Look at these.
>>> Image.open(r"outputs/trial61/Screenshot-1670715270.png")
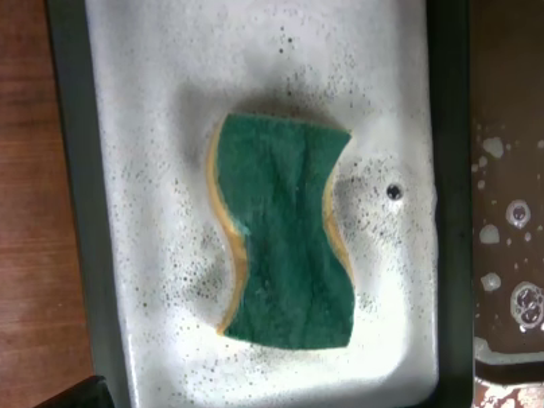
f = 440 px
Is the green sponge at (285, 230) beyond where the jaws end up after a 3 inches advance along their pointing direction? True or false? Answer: True
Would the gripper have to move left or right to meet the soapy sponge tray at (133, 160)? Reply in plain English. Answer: I'm going with left.
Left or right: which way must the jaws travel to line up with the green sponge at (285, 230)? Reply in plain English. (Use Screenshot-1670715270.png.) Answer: Left, as far as I can tell.
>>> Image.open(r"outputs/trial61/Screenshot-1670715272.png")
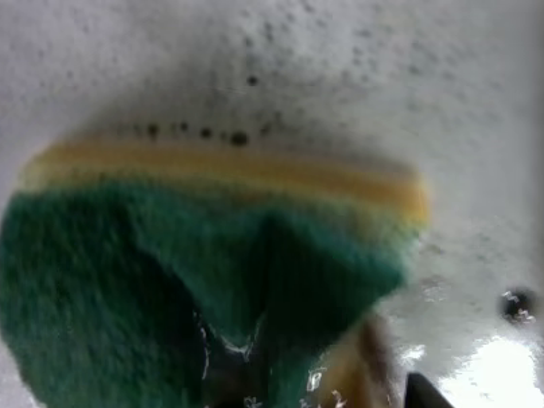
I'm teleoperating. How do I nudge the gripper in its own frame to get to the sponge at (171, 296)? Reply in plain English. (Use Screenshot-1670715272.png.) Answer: Estimate: 1.1 inches to the left, 1.1 inches up and 0.2 inches back.
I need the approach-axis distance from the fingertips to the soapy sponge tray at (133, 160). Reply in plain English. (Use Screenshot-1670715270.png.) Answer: Approx. 5.7 inches.
